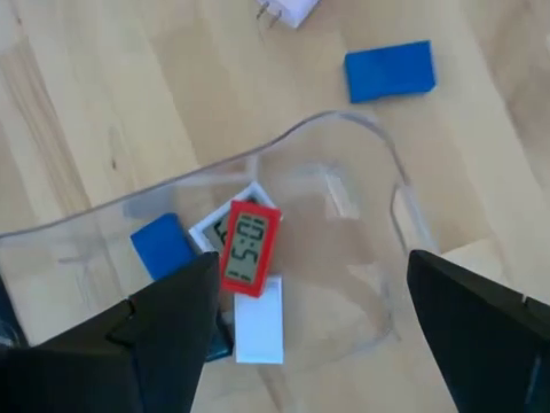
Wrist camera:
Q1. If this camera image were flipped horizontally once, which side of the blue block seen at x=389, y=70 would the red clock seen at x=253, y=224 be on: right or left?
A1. right

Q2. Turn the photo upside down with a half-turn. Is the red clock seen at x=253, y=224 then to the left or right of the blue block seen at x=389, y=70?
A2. right

